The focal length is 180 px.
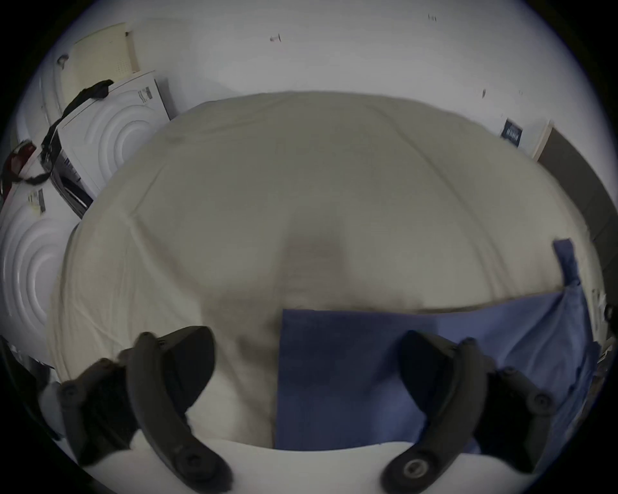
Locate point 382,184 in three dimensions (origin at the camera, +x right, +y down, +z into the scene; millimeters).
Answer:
(77, -67, 177)

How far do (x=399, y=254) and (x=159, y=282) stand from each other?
0.692 ft

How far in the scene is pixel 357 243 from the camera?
14.1cm

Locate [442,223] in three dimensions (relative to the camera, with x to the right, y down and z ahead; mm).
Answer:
(131, -25, 149)

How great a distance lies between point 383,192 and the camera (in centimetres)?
17.0

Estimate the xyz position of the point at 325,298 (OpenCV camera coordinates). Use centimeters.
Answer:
(1.1, 3.4, 12.0)

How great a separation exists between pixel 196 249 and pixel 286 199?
9.6cm

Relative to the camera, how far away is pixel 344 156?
20.7 centimetres

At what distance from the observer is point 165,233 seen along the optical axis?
0.16 meters

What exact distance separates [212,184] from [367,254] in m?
0.19

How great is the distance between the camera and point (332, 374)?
8.9 centimetres

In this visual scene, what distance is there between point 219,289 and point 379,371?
0.405 feet

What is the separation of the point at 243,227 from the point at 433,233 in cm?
17.3

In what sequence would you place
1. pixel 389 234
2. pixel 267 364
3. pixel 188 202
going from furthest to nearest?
pixel 188 202
pixel 389 234
pixel 267 364

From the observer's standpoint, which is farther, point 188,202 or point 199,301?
point 188,202

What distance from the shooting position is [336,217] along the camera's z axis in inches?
6.10

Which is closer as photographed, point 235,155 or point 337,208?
point 337,208

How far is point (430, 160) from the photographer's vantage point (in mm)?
209

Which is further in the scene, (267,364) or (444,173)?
(444,173)

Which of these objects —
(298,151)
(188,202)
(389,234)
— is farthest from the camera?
(298,151)

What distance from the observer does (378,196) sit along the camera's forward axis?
16.7 cm

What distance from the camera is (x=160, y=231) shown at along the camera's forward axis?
159 mm

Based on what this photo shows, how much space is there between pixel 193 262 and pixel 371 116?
0.39 m
